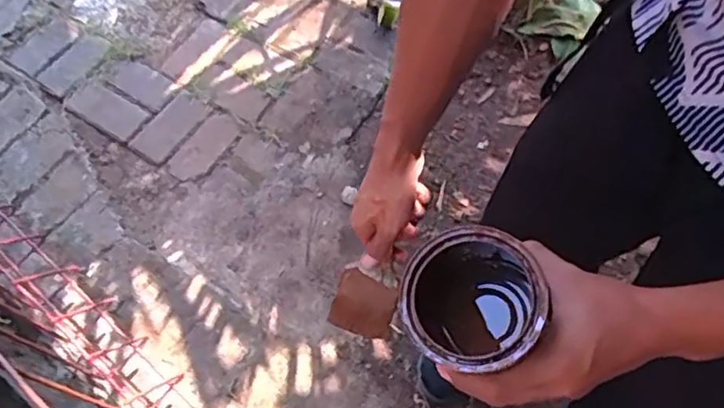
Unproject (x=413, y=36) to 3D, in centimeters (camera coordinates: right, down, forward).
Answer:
(4.6, -14.7, 55.6)

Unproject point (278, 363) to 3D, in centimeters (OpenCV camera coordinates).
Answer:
(-16.8, 32.1, 124.1)

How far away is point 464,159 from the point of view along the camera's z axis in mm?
1474

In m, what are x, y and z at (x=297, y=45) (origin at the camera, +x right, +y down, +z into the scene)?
(-0.168, -0.409, 1.627)

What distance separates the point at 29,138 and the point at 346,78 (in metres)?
0.79

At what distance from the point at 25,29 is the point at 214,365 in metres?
1.08

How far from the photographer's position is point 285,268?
134.9cm

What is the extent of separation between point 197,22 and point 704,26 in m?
1.44

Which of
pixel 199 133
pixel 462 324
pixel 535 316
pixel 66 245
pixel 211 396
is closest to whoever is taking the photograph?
pixel 535 316

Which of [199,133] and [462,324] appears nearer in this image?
[462,324]

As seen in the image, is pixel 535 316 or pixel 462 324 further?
pixel 462 324

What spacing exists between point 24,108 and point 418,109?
1309 millimetres

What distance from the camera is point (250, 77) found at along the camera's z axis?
5.239 feet

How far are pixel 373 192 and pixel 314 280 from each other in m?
0.72

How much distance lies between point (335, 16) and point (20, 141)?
0.85m

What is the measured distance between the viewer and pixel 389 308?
29.38 inches

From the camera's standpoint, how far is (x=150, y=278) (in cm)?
132.8

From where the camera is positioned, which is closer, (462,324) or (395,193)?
(462,324)

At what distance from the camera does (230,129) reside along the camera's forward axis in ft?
5.03

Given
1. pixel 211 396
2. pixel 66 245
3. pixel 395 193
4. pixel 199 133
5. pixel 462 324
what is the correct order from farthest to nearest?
pixel 199 133
pixel 66 245
pixel 211 396
pixel 395 193
pixel 462 324

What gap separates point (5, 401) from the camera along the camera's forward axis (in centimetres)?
224.0

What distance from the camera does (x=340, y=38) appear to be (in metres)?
1.64

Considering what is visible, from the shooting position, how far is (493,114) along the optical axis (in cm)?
151.6
